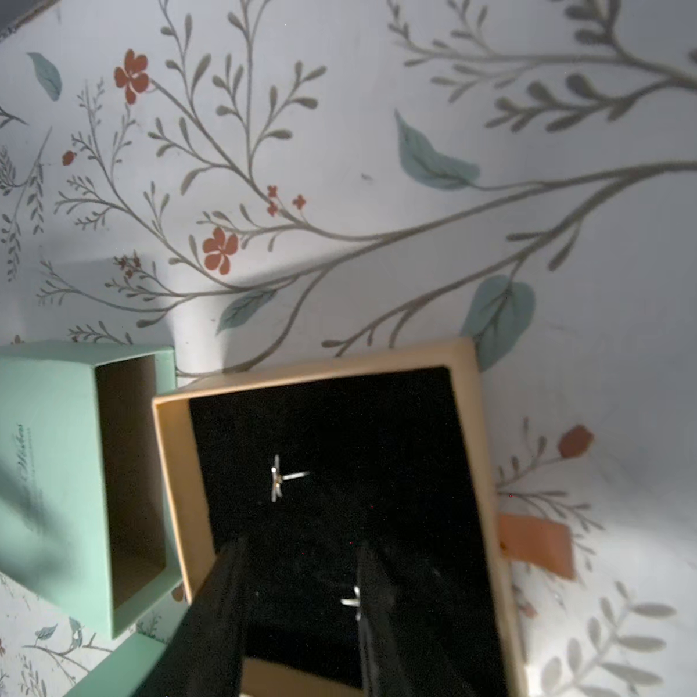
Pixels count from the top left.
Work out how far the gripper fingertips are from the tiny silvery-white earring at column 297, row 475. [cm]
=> ~3.0 cm
